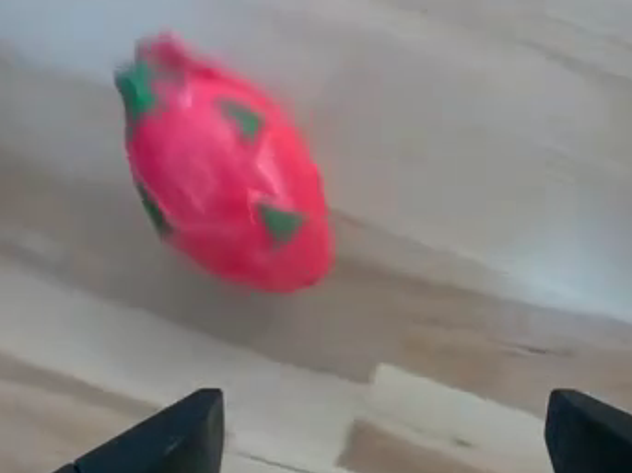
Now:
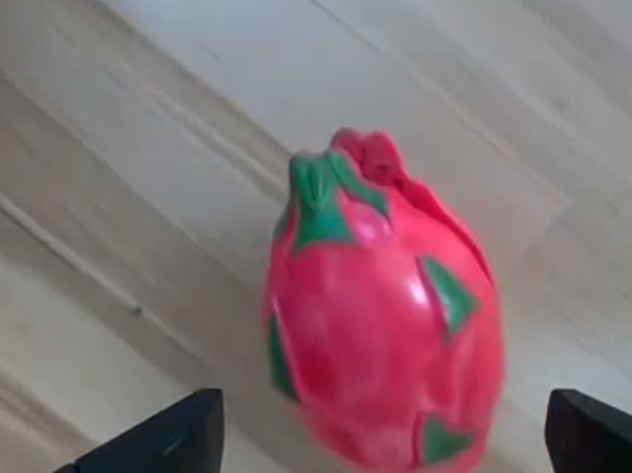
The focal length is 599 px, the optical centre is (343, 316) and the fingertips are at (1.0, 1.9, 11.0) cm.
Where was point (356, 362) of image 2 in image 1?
[196, 179]
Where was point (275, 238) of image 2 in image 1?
[125, 132]
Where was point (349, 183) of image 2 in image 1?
[154, 74]
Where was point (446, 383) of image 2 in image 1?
[262, 175]
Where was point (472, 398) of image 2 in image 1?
[295, 188]
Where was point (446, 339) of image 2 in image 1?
[248, 146]
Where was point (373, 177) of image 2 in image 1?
[171, 66]
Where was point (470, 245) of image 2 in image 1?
[256, 87]
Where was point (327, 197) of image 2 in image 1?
[141, 86]
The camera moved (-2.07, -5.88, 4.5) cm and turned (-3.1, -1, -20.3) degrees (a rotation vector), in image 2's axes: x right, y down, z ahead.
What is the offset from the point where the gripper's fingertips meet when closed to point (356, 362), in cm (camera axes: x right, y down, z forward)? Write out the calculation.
Match in image 1: (196, 179)
Lens distortion: small
With the camera's turn undone = (196, 179) rotated by (3.1, 1, 20.3) degrees = (268, 104)
Shift in y = 104 − 362 = -258 px
Pixels from centre = 104 − 316 = -212 px
Depth = (focal length × move down − pixels from centre × move ahead) / shift = (599 × (-5.88) − (-212) × 4.5) / (-258) = (-3522.12 − (-954)) / (-258) = -2568.12 / (-258) = 10.0 cm
Right of the camera = (x − centre x) × depth / focal length = (356 − 343) × 10.0 / 599 = 0.2 cm
Down from the camera = (y − centre y) × depth / focal length = (362 − 316) × 10.0 / 599 = 0.8 cm
From the fingertips = (right, down, depth) − fingertips = (0.2, 0.8, 10.0) − (1.0, 1.9, 11.0) = (-0.8, -1.1, -1.0) cm
Would closing now pinch that exact spot? maybe
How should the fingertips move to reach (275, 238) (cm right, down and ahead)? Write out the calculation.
Match in image 1: (125, 132)
Lens distortion: small
With the camera's turn undone = (125, 132) rotated by (3.1, 1, 20.3) degrees = (216, 34)
Shift in y = 34 − 238 = -204 px
Pixels from centre = 34 − 316 = -282 px
Depth = (focal length × move down − pixels from centre × move ahead) / shift = (599 × (-5.88) − (-282) × 4.5) / (-204) = (-3522.12 − (-1269)) / (-204) = -2253.12 / (-204) = 11.0 cm
Right of the camera = (x − centre x) × depth / focal length = (275 − 343) × 11.0 / 599 = -1.2 cm
Down from the camera = (y − centre y) × depth / focal length = (238 − 316) × 11.0 / 599 = -1.4 cm
From the fingertips = (right, down, depth) − fingertips = (-1.2, -1.4, 11.0) − (1.0, 1.9, 11.0) = (-2.2, -3.3, 0.0) cm
Would closing now pinch that exact spot? no
